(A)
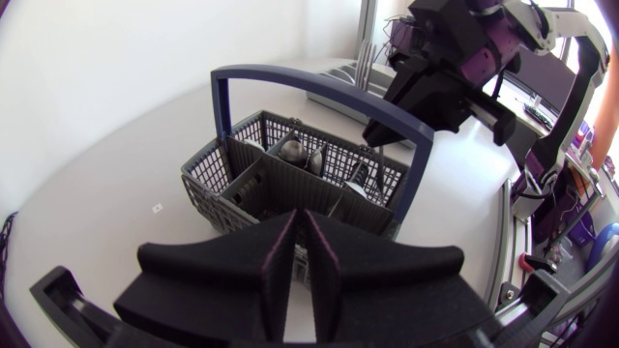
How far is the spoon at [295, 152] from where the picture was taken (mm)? about 253 millimeters
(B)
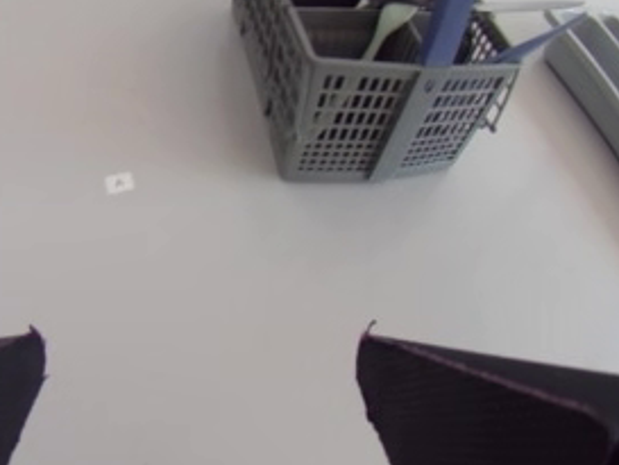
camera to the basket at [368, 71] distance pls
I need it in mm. about 271 millimeters
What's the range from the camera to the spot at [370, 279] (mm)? about 336 millimeters
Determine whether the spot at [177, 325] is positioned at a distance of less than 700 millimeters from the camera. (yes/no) yes
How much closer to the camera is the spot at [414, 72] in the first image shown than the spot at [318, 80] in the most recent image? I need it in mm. 108 millimeters
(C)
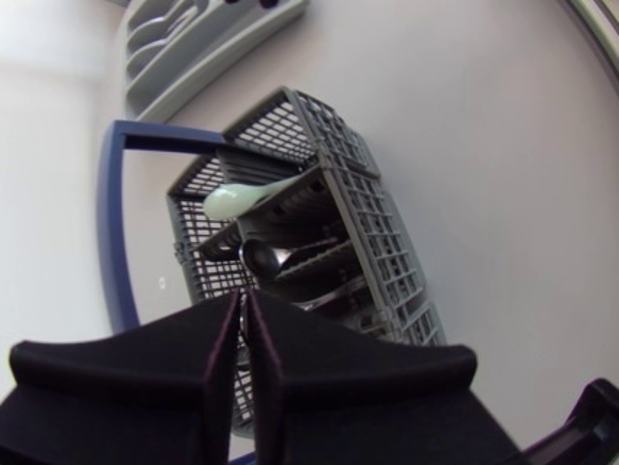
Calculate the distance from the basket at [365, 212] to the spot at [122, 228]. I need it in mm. about 137 millimeters
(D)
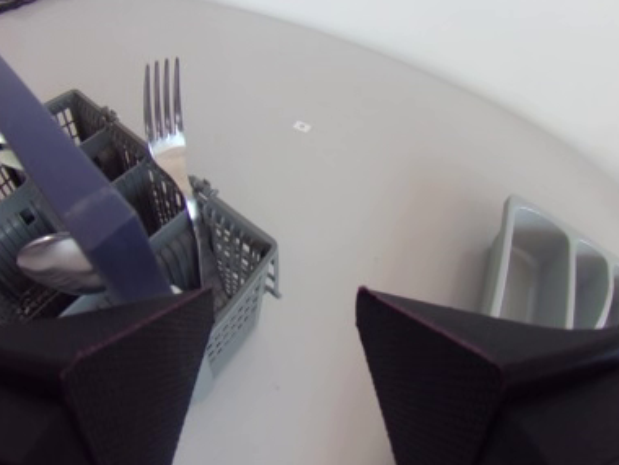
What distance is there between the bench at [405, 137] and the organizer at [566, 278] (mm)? about 261 millimeters
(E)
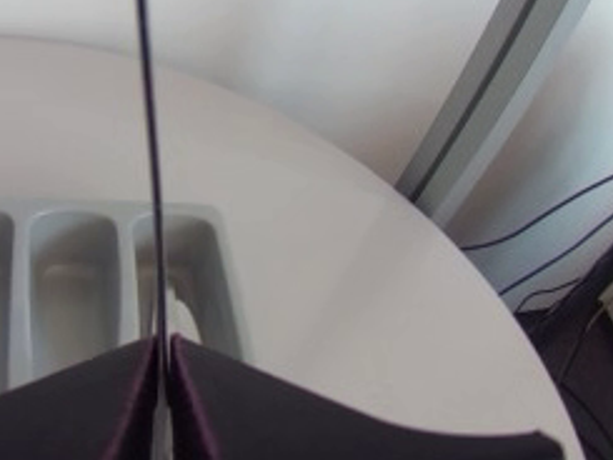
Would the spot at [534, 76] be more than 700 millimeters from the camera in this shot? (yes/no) no
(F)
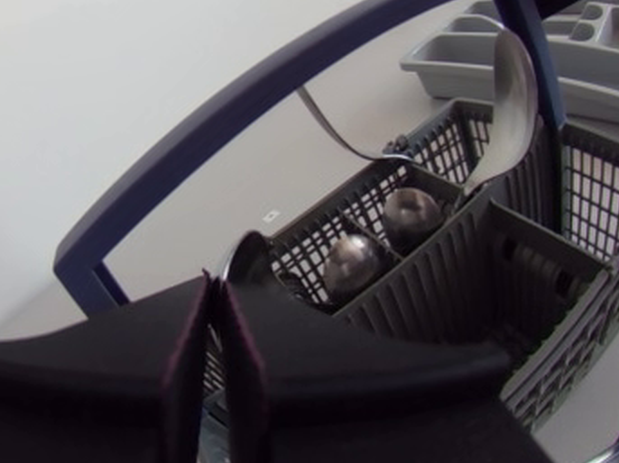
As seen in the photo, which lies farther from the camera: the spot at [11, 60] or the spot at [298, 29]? the spot at [298, 29]
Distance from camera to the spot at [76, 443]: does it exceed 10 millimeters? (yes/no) yes
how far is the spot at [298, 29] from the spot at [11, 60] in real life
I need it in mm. about 527 millimeters
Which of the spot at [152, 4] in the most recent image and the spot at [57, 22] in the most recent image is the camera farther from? the spot at [152, 4] in the most recent image
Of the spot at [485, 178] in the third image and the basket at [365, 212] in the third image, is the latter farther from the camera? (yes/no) no
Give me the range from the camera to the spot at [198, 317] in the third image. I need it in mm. about 72 millimeters
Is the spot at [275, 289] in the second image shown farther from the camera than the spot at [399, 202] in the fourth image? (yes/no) no
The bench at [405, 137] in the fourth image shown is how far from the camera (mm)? about 449 millimeters
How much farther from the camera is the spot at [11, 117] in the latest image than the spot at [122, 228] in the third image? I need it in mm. 342 millimeters
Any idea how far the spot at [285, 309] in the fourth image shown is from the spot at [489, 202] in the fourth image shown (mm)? about 277 millimeters
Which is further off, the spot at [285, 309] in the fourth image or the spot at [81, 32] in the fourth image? the spot at [81, 32] in the fourth image
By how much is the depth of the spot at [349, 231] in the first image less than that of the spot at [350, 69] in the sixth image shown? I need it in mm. 633 millimeters
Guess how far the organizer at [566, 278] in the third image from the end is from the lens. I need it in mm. about 293 millimeters
